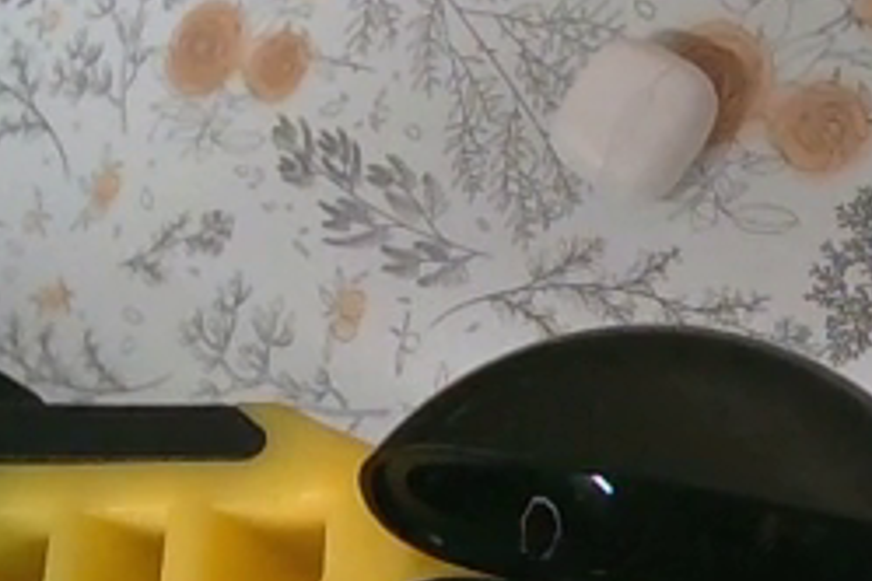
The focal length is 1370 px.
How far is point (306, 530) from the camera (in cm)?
12.2
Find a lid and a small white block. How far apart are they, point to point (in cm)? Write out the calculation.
Lid: pixel (709, 470), depth ≈ 9.4 cm
Small white block: pixel (639, 117), depth ≈ 39.3 cm
Difference in the image plane ≈ 7.4 cm
Depth difference = 39.3 − 9.4 = 29.9 cm
Total distance = √(difference in the image plane² + depth difference²) = √(7.4² + 29.9²) = 30.8 cm
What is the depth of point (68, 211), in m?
0.536
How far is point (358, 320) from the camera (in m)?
0.453
